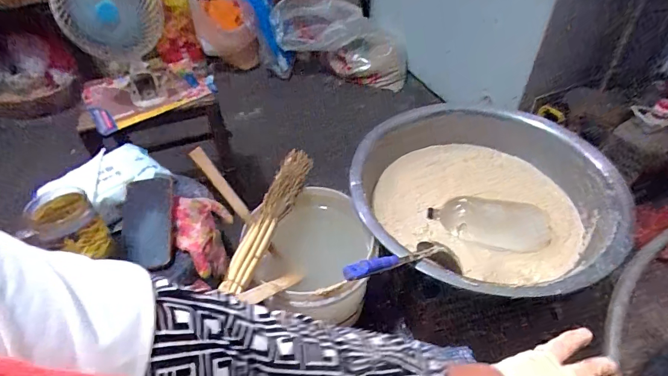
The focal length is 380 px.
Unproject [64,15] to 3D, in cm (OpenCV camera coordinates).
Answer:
(-60.5, -38.8, 85.4)

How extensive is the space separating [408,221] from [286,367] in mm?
637

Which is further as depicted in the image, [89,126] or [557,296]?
[89,126]

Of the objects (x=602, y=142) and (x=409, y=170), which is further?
(x=602, y=142)

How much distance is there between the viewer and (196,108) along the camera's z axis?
1021mm

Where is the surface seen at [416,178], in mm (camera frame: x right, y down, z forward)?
(203, -23, 936)

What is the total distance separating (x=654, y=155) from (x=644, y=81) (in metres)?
0.323

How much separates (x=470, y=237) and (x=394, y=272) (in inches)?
10.37

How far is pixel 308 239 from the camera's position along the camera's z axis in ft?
2.766

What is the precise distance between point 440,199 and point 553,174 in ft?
1.752

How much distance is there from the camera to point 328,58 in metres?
1.670

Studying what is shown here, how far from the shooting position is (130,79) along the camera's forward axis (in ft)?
3.375

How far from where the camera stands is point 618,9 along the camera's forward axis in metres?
1.093

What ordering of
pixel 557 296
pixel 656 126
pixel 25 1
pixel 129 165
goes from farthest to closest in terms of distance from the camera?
1. pixel 25 1
2. pixel 656 126
3. pixel 129 165
4. pixel 557 296

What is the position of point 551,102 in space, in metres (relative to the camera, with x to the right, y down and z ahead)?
(0.751, -0.297, 1.313)

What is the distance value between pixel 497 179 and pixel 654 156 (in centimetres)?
58.2

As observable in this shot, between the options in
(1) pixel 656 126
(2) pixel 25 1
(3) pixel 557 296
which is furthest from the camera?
(2) pixel 25 1

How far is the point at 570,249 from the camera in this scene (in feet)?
2.543

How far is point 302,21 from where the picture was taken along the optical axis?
1.768m

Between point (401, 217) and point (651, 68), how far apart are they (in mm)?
1043

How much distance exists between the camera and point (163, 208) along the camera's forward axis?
2.134ft

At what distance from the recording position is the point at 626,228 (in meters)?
0.679
